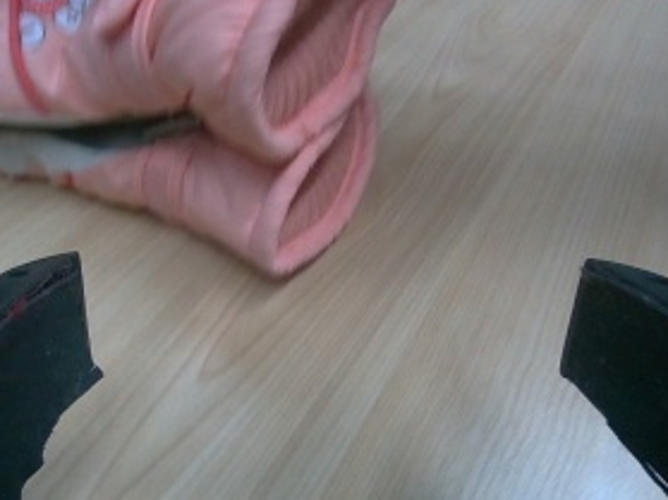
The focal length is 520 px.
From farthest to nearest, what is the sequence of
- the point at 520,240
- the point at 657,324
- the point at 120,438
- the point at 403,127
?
the point at 403,127, the point at 520,240, the point at 120,438, the point at 657,324

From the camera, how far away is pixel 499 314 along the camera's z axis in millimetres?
177

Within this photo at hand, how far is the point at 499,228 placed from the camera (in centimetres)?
20.7

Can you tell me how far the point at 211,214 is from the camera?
0.178 m

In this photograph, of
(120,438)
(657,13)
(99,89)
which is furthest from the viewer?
(657,13)

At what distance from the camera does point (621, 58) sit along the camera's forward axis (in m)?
0.311

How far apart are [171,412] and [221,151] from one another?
0.284 feet

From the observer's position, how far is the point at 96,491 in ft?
0.419

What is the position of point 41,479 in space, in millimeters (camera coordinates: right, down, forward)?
(-78, 61, 129)

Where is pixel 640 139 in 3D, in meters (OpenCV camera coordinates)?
(0.138, -0.050, 0.253)

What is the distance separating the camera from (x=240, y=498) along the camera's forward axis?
0.130m

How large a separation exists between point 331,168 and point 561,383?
102 mm

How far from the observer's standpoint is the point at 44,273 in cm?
7.9

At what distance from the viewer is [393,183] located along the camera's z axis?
8.81 inches

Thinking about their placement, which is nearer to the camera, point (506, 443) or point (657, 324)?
point (657, 324)

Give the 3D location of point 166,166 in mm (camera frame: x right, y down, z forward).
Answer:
(-61, -30, 183)

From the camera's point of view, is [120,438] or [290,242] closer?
[120,438]

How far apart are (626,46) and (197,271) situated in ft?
0.942

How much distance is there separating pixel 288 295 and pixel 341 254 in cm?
2.7

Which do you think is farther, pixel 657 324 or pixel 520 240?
pixel 520 240

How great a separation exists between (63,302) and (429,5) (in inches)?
13.62

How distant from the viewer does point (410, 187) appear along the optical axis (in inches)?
8.73

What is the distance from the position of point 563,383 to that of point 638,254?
0.226 ft
